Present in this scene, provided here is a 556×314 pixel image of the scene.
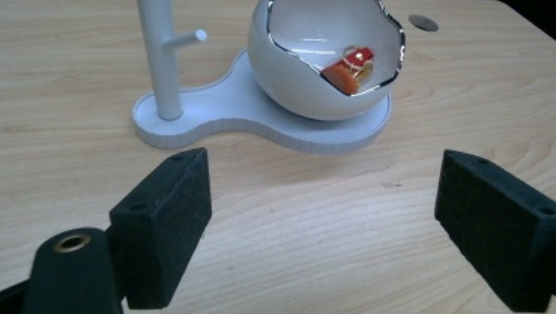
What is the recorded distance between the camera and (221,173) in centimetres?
26.7

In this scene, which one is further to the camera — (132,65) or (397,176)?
(132,65)

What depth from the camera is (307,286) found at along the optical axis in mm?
221

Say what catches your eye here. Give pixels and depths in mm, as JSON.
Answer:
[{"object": "white figure-eight base plate", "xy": [223, 111], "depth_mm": 290}]

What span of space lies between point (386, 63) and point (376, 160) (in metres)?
0.090

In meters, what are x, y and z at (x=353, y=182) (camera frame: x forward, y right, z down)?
(0.281, 0.066, 0.022)

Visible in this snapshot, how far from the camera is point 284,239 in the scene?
0.786 feet

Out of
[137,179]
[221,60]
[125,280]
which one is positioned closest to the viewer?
[125,280]

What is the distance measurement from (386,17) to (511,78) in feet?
0.877

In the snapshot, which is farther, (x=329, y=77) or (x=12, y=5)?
(x=12, y=5)

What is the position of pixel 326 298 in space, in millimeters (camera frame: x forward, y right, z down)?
(218, 33, 94)

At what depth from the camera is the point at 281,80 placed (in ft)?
0.813

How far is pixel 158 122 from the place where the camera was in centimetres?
27.2

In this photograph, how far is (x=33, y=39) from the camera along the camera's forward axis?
1.085ft

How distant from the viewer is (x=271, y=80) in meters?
0.256

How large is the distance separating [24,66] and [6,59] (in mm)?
20

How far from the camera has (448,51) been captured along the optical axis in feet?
1.478

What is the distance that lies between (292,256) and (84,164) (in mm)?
171
